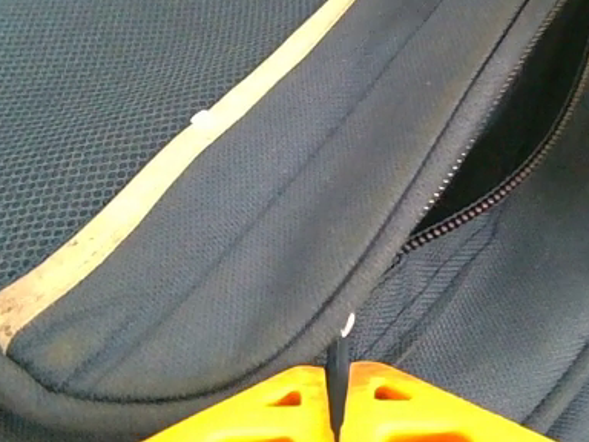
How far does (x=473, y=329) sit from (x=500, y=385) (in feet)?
0.04

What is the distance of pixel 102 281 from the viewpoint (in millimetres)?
108

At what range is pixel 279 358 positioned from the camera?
98 mm

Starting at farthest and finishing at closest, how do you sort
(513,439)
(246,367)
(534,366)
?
(534,366)
(246,367)
(513,439)

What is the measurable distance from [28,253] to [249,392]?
53mm

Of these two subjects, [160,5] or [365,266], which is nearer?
[365,266]

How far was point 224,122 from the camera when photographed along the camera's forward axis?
0.13m

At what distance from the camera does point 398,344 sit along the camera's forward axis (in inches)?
4.82

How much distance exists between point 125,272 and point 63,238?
0.045 feet

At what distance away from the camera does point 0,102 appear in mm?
131

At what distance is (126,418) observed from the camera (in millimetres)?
98

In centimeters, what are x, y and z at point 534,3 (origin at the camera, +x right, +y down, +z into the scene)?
(5.1, -4.6, 12.1)

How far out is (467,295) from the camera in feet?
0.43

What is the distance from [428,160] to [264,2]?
64mm

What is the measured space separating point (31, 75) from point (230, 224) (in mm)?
62

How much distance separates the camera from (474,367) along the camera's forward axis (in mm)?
124

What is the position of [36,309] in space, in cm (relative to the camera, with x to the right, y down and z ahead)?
(-4.4, 1.5, 10.5)

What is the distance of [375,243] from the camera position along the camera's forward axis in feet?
0.34

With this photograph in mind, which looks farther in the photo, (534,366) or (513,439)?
(534,366)

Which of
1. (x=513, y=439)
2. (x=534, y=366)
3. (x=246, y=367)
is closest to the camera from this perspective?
(x=513, y=439)

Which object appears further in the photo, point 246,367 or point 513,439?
point 246,367

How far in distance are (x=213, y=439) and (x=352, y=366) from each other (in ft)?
0.08

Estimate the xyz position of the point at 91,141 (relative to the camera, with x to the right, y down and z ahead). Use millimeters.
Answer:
(-41, -16, 124)
